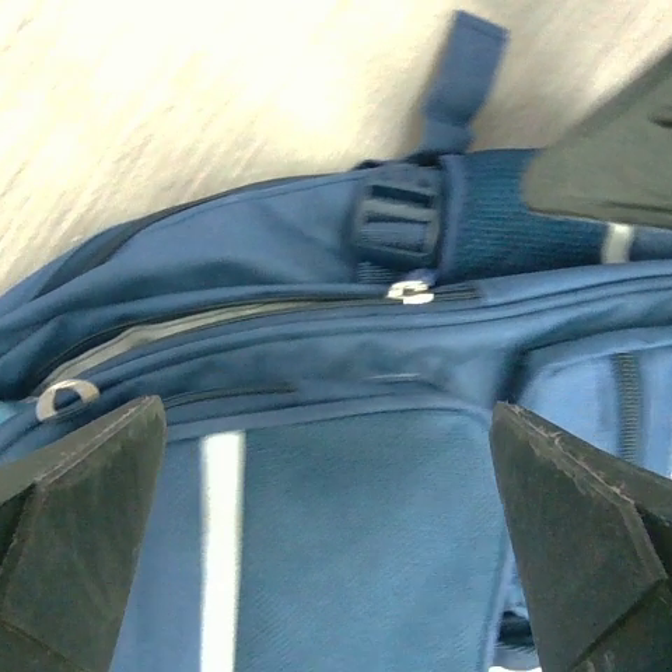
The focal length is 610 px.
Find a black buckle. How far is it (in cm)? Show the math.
Position in the image: (395, 220)
Opposite edges: (392, 267), (404, 164)
Apparent size = √((404 - 392)² + (267 - 164)²) = 104 px
Physical size ≈ 4.0 cm
Depth = focal length · physical size / apparent size = 610 · 4.0 / 104 = 23.5 cm
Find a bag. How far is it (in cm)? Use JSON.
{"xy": [342, 307], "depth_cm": 20.3}
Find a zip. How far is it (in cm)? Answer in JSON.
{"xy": [626, 367], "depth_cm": 21.1}
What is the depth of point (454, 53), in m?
0.259
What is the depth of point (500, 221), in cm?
23.6
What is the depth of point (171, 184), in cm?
26.5
